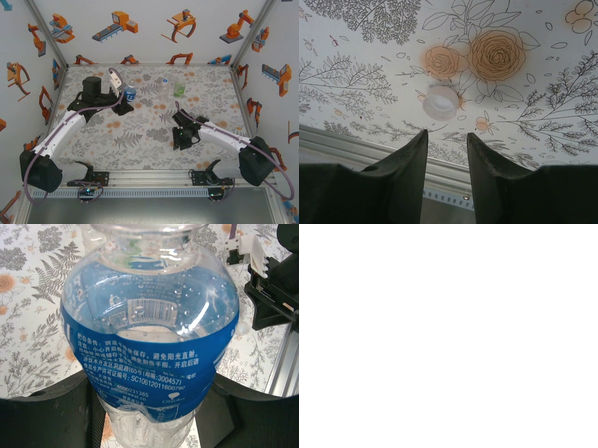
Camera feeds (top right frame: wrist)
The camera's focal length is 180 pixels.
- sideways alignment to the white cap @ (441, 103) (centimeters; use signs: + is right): -0.6
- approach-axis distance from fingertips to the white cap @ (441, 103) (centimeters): 3.4
